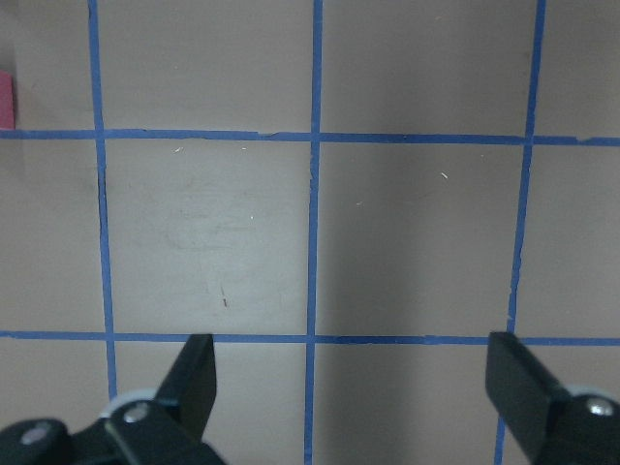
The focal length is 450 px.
Q: Guess how far pixel (356, 437) is from the lens. Reply in plain English.
A: Somewhere near 56.5 cm.
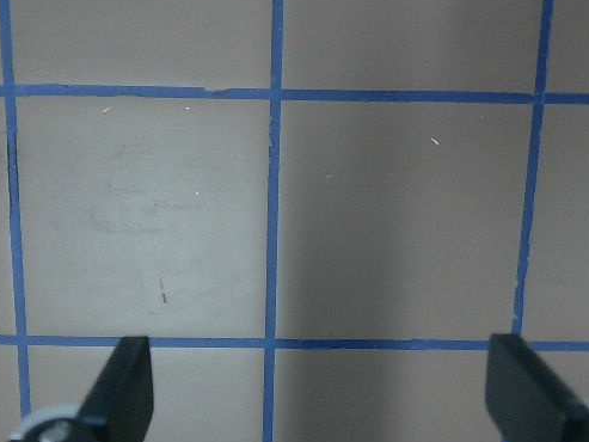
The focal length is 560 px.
Q: Guess how far pixel (410, 385) is from the lens. Reply in plain English.
A: Somewhere near 55.9 cm.
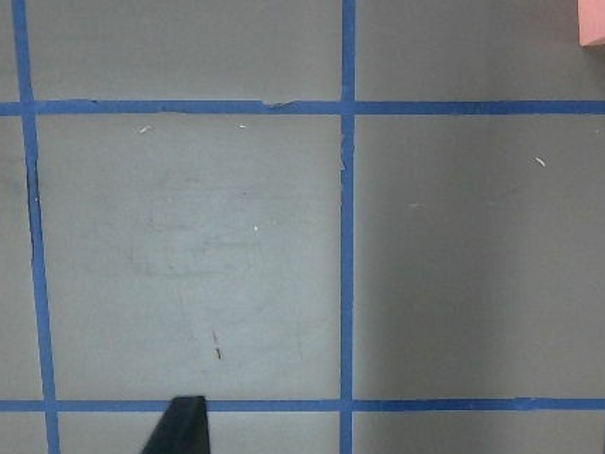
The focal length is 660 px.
Q: Guess how far pixel (416, 70) is from the lens. Reply in plain English.
A: Somewhere near 49.1 cm.
